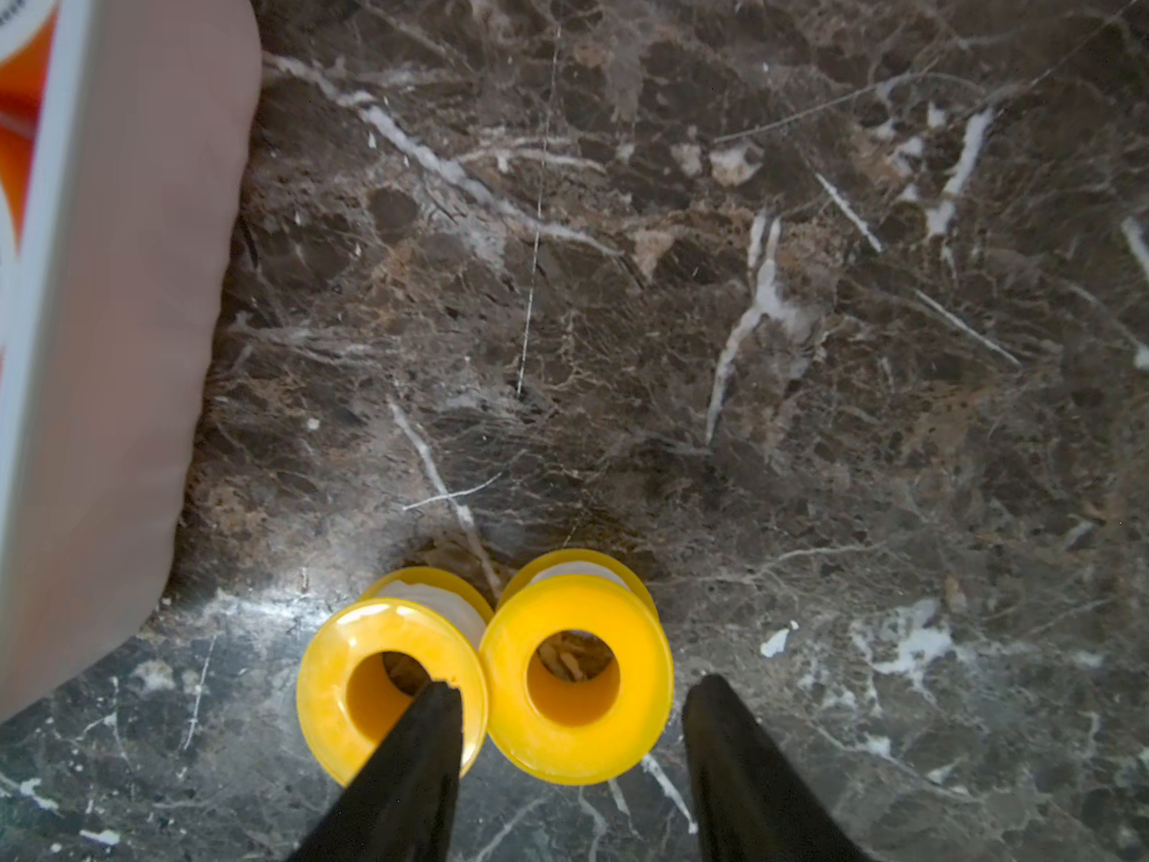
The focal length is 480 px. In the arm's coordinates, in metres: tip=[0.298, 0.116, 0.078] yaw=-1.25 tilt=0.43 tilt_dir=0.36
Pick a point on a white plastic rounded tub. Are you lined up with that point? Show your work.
White plastic rounded tub: at (151, 94)
Spot straight below the gripper: (579, 611)
Offset right in the image: about -0.099 m
Offset up in the image: about 0.120 m
Image right, in the arm's axes = (cos(yaw), sin(yaw)) = (cos(-1.25), sin(-1.25)) = (0.315, -0.949)
Image up, in the arm's axes = (-sin(yaw), cos(yaw)) = (0.949, 0.315)
Move = offset right * image right + offset up * image up = -0.099 * (0.315, -0.949) + 0.120 * (0.949, 0.315) = (0.083, 0.132) m
Target = tip + move = (0.298, 0.116) + (0.083, 0.132) = (0.381, 0.248) m
Length of the move = sqrt(0.083^2 + 0.132^2) = 0.156 m
Lined up (within 0.02 m)? 0.156 >= 0.02, so no
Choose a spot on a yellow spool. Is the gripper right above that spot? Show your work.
Yellow spool: at (572, 731)
Spot straight below the gripper: (579, 611)
Offset right in the image: about -0.002 m
Offset up in the image: about -0.034 m
Image right, in the arm's axes = (cos(yaw), sin(yaw)) = (cos(-1.25), sin(-1.25)) = (0.315, -0.949)
Image up, in the arm's axes = (-sin(yaw), cos(yaw)) = (0.949, 0.315)
Move = offset right * image right + offset up * image up = -0.002 * (0.315, -0.949) + (-0.034) * (0.949, 0.315) = (-0.033, -0.009) m
Target = tip + move = (0.298, 0.116) + (-0.033, -0.009) = (0.265, 0.107) m
Length of the move = sqrt((-0.033)^2 + (-0.009)^2) = 0.034 m
Lined up (within 0.02 m)? 0.034 >= 0.02, so no
